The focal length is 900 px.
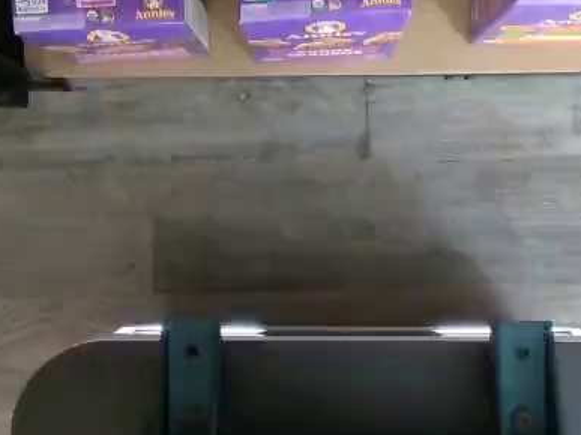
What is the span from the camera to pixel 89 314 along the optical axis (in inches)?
40.61

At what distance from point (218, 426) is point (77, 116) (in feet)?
1.631

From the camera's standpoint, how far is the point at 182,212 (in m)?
1.025

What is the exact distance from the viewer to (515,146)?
101.1cm

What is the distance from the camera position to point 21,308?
3.392 ft

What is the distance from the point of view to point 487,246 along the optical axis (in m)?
1.015

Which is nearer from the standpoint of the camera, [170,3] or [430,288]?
[170,3]

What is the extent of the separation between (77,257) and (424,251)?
1.290ft

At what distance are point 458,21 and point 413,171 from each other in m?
0.175

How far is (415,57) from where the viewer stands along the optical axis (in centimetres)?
93.9

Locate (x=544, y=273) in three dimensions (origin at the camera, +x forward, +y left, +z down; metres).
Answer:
(1.013, -0.283, 0.063)

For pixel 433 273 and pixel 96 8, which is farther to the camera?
pixel 433 273

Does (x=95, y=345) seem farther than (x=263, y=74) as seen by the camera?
No

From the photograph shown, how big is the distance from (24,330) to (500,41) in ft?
2.000

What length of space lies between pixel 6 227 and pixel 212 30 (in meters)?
0.329

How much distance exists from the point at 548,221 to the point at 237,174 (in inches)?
13.86

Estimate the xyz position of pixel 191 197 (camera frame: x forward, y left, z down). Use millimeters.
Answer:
(1024, 113, -23)

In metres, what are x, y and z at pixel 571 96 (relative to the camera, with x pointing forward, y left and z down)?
(1.008, -0.312, -0.134)

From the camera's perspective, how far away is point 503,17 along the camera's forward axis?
785mm

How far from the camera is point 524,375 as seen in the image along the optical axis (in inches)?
25.64

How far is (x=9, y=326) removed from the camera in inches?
40.75
